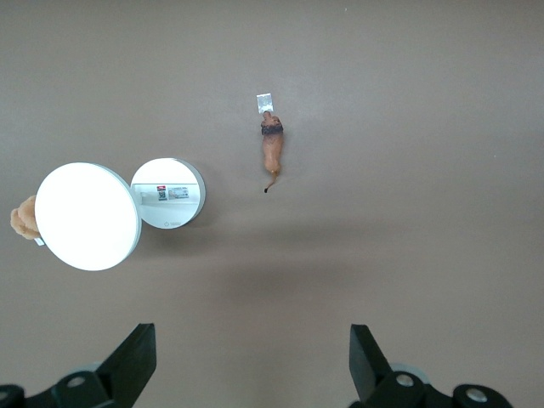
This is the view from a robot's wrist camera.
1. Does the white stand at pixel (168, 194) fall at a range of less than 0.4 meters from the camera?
no
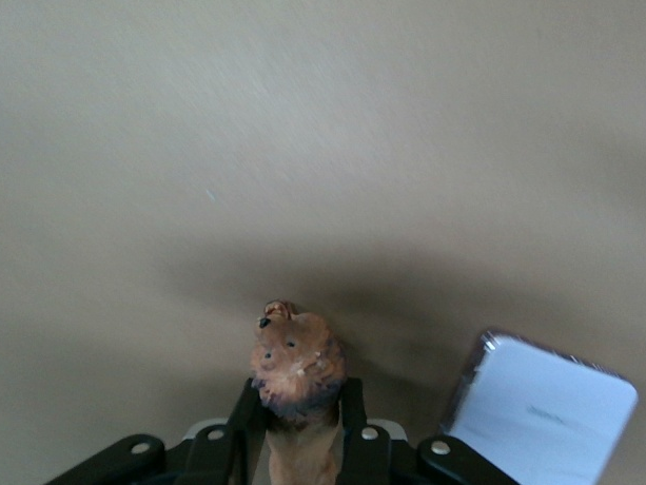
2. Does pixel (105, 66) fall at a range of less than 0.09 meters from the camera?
no
